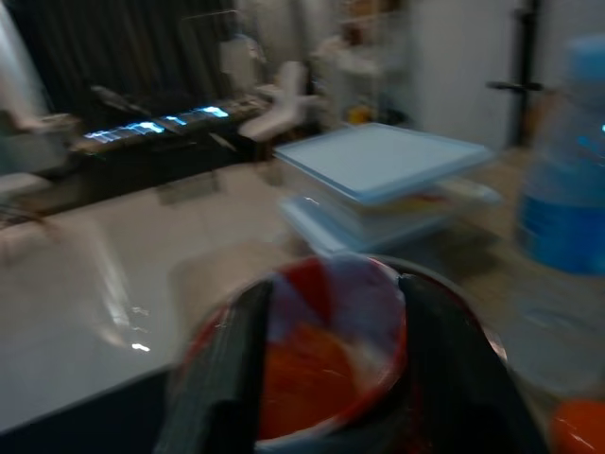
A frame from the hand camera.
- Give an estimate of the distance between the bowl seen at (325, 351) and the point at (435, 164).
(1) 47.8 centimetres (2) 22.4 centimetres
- 2
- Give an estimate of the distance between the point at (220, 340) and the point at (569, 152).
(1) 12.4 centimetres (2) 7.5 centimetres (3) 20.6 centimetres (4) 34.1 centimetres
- 3
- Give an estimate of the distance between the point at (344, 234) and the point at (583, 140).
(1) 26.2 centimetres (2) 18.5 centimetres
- 1
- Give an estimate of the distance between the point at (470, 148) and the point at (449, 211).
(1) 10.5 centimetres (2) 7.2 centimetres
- 2
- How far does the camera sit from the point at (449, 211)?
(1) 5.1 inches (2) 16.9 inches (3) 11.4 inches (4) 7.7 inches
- 2
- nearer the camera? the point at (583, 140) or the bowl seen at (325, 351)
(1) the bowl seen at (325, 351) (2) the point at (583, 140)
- 2
